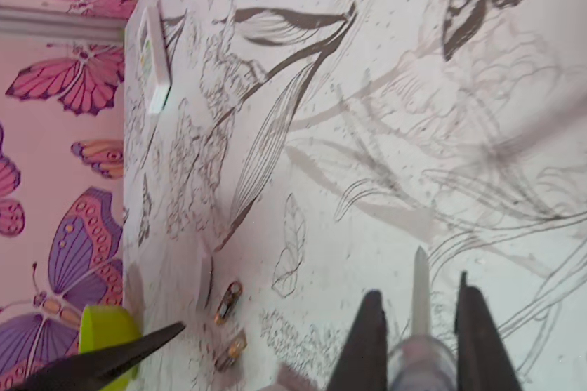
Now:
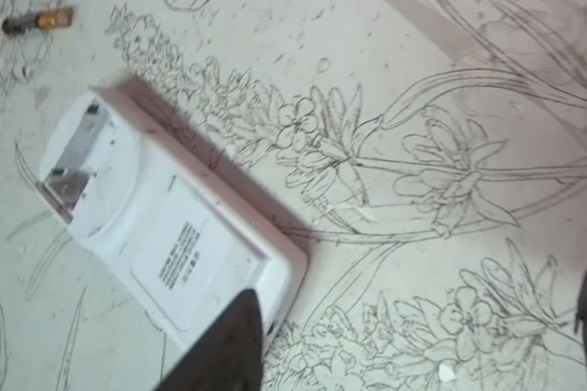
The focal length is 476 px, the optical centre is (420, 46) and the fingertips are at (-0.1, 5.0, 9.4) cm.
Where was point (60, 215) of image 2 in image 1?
out of view
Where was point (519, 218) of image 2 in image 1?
[527, 373]
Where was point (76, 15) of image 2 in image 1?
[246, 333]
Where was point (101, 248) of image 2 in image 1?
out of view
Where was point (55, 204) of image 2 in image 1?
out of view
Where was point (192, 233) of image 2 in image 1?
out of view
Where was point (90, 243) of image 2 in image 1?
out of view
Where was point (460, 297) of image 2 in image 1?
out of view
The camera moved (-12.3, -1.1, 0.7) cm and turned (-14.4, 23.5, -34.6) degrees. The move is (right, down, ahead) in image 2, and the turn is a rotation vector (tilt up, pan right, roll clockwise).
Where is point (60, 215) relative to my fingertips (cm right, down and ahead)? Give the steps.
In image 1: out of view, so can't triangulate
Depth: about 22.1 cm
Right of the camera: about -16.7 cm
Down from the camera: about 7.4 cm
Offset = (right, down, depth) - fingertips = (-16.7, 7.4, 22.1) - (-0.1, 5.0, 9.4) = (-16.6, 2.4, 12.7) cm
If I closed now, would that point be between the fingertips? no
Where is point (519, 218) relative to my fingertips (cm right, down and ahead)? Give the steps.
In image 1: (527, 373)
Lens distortion: small
Without the rotation = (527, 373) rotated by (14.4, -23.5, 34.6) degrees = (179, 186)
Disparity in x = 179 - 519 = -340 px
Pixels from centre = 179 - 420 = -241 px
Depth = (focal length * move right - pixels from centre * move ahead) / disparity = (476 * (-12.3) - (-241) * 0.7) / (-340) = (-5854.8 - (-168.7)) / (-340) = -5686.1 / (-340) = 16.7 cm
Right of the camera: about 3.5 cm
Down from the camera: about 5.7 cm
Offset = (right, down, depth) - fingertips = (3.5, 5.7, 16.7) - (-0.1, 5.0, 9.4) = (3.6, 0.7, 7.3) cm
If I closed now, would that point be between the fingertips? no
